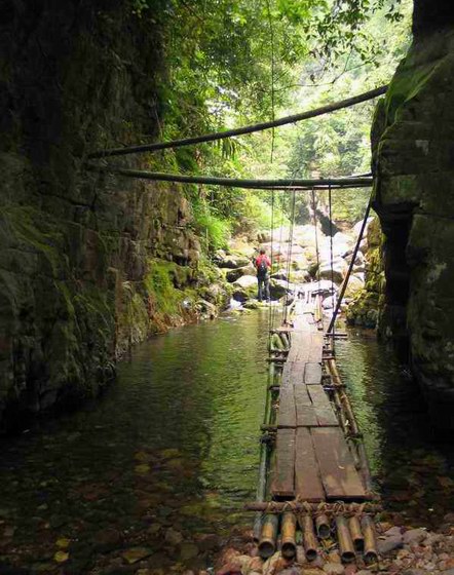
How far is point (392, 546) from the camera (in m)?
3.561
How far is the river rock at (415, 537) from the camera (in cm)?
369.5
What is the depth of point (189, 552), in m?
3.787
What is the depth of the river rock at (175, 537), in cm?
397.5
